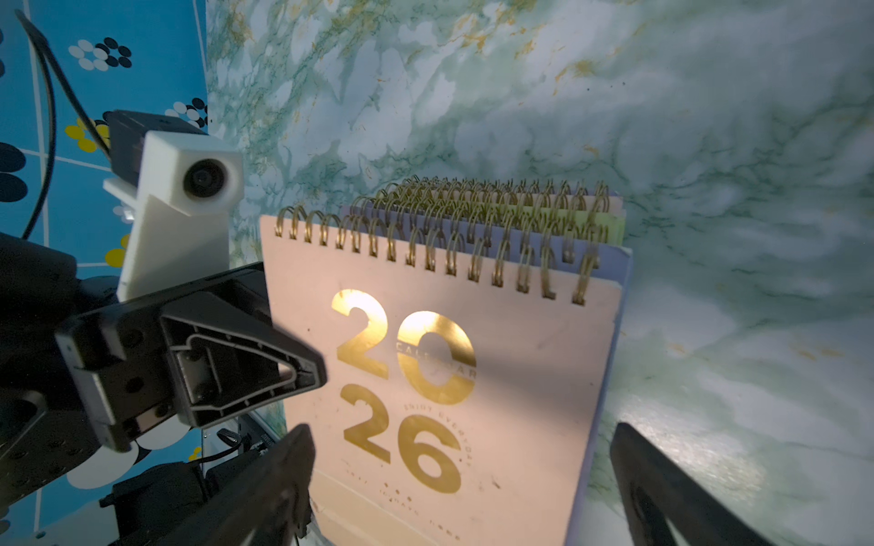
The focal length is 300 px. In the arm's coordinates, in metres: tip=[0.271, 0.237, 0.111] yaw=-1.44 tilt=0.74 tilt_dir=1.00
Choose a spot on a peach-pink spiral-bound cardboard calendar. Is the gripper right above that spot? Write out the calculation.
Peach-pink spiral-bound cardboard calendar: at (534, 378)
Spot straight below the gripper: (491, 412)
Offset right in the image: about 0.017 m
Offset up in the image: about 0.016 m
Image right, in the arm's axes = (cos(yaw), sin(yaw)) = (cos(-1.44), sin(-1.44)) = (0.130, -0.991)
Image up, in the arm's axes = (-sin(yaw), cos(yaw)) = (0.991, 0.130)
Move = offset right * image right + offset up * image up = 0.017 * (0.130, -0.991) + 0.016 * (0.991, 0.130) = (0.018, -0.015) m
Goal = tip + move = (0.271, 0.237) + (0.018, -0.015) = (0.289, 0.222) m
Distance to move = sqrt(0.018^2 + (-0.015)^2) = 0.023 m
Lined up (within 0.02 m)? 0.023 >= 0.02, so no
